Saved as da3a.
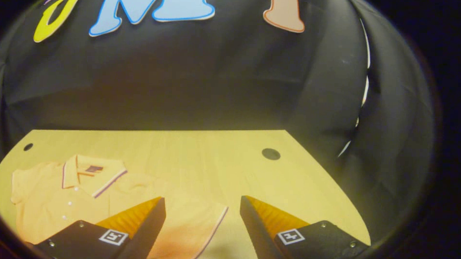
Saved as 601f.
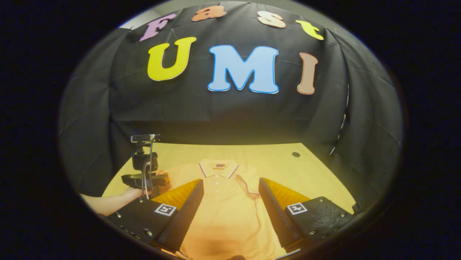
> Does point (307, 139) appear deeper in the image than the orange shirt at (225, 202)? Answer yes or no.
Yes
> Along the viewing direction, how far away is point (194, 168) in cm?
~48.0 centimeters
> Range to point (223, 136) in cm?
~67.0 centimeters
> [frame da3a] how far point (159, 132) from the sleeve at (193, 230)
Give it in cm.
~34.5 centimeters
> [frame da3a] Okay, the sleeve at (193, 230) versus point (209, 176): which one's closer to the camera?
The sleeve at (193, 230)
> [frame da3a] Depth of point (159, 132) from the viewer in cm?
~43.9 centimeters
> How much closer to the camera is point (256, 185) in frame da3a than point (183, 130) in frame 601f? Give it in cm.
33.0 centimeters
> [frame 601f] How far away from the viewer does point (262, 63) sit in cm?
~45.7 centimeters
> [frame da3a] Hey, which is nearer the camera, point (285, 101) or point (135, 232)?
Point (135, 232)
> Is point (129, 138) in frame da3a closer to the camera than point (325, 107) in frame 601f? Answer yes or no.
Yes
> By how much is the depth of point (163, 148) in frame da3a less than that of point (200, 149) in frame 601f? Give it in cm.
26.9 centimeters
